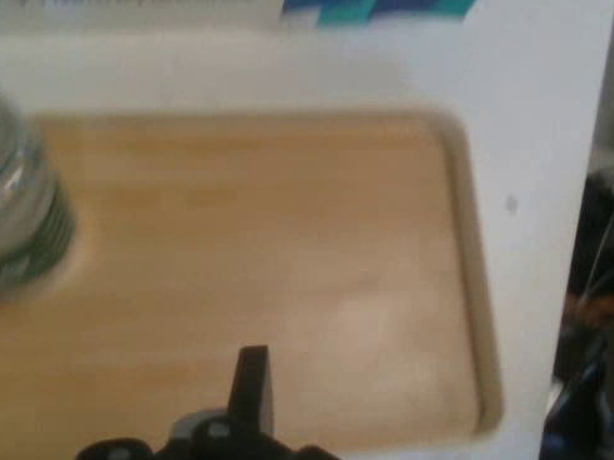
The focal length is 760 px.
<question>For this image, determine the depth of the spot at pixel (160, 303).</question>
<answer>41.0 centimetres.</answer>
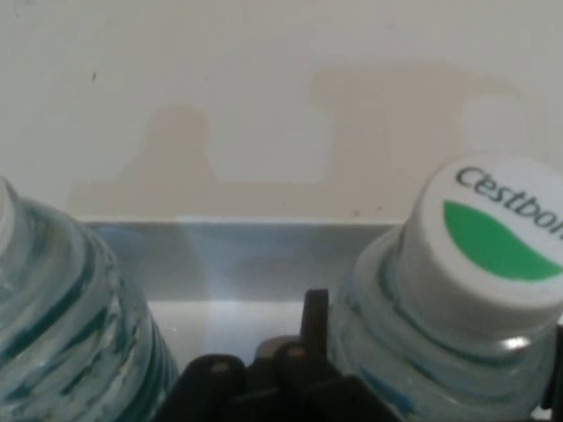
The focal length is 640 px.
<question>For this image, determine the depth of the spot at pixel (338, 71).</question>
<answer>38.3 centimetres.</answer>
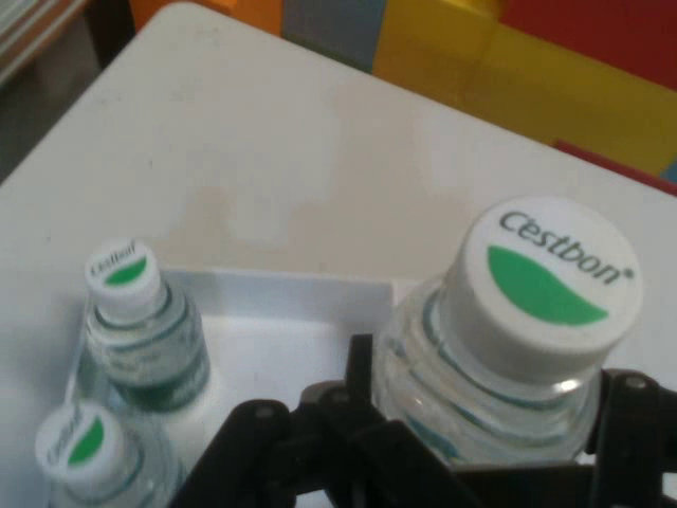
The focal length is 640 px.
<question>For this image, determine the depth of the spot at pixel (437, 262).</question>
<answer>53.5 centimetres.</answer>
